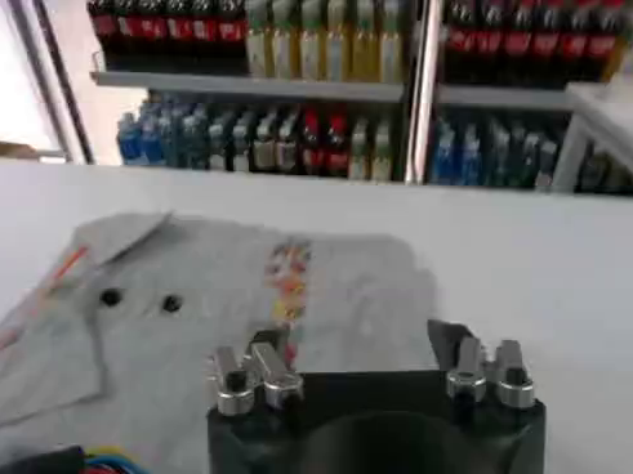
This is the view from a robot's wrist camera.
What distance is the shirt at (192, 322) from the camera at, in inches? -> about 12.8 inches
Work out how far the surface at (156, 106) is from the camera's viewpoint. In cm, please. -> about 149.8 centimeters
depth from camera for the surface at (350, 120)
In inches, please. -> about 51.6 inches
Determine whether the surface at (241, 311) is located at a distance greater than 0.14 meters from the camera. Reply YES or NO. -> YES
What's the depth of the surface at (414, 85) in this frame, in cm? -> about 104.9 centimeters
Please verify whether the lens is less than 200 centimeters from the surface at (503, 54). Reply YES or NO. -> YES
